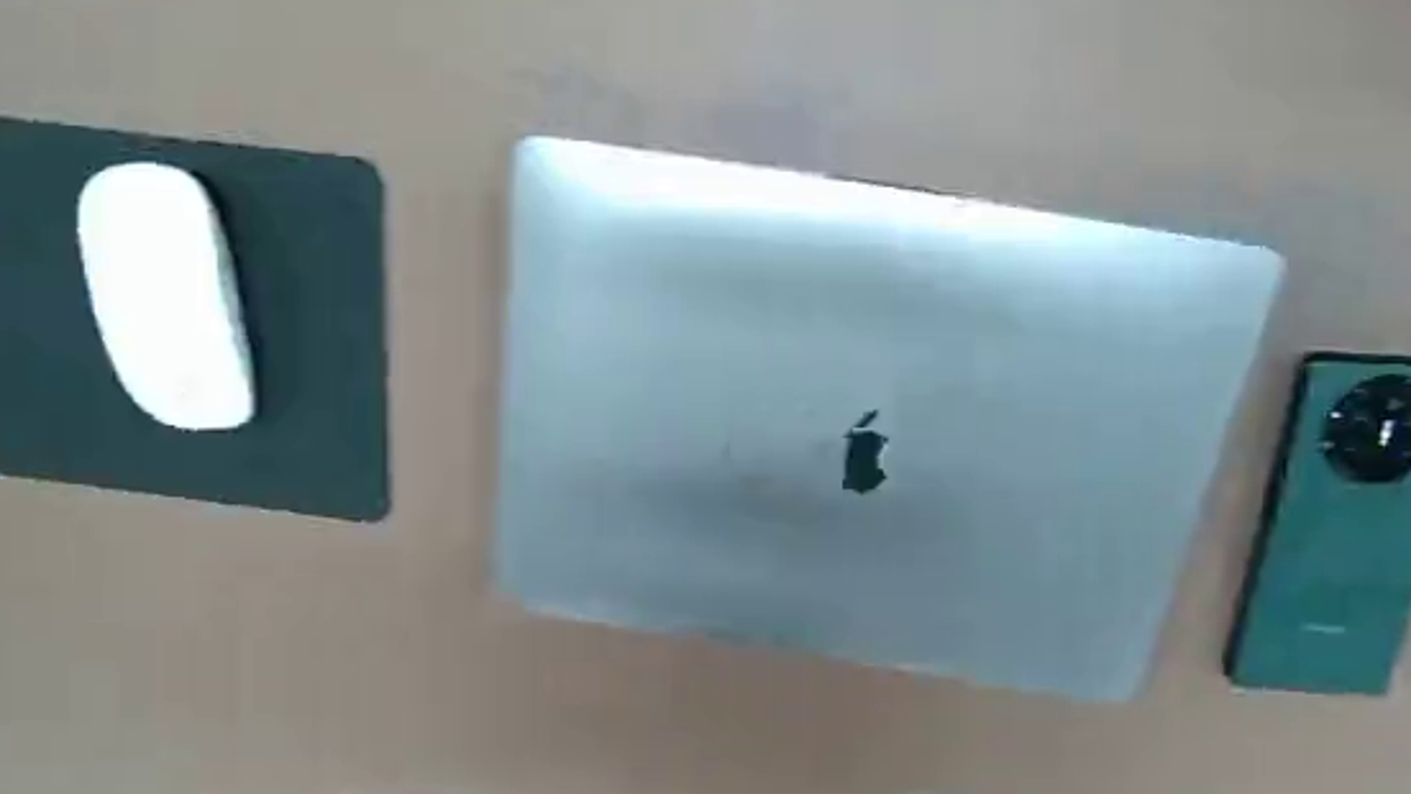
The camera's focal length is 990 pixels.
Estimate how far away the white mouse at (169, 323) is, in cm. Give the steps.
Actual size ≈ 11.6 cm
Opposite edges: (137, 163), (191, 429)
Apparent size = √((191 - 137)² + (429 - 163)²) = 271 px
Depth = focal length · actual size / apparent size = 990 · 11.6 / 271 = 42.4 cm
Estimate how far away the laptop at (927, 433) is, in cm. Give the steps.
Actual size ≈ 30.9 cm
Opposite edges: (505, 366), (1210, 478)
Apparent size = √((1210 - 505)² + (478 - 366)²) = 714 px
Depth = focal length · actual size / apparent size = 990 · 30.9 / 714 = 42.8 cm
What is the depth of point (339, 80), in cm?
40.1
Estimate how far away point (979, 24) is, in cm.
37.7
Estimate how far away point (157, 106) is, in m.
0.409
